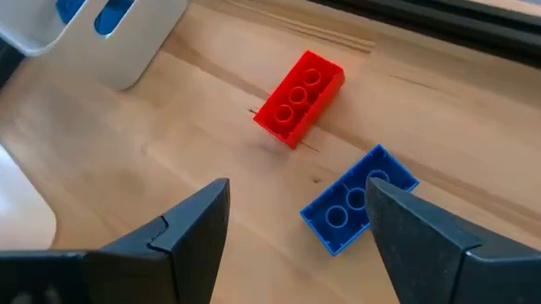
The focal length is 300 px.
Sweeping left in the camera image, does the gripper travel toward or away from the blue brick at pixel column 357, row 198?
away from
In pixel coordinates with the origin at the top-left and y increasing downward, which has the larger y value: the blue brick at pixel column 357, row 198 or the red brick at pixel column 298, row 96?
the blue brick
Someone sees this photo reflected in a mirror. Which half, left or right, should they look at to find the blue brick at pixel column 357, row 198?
left
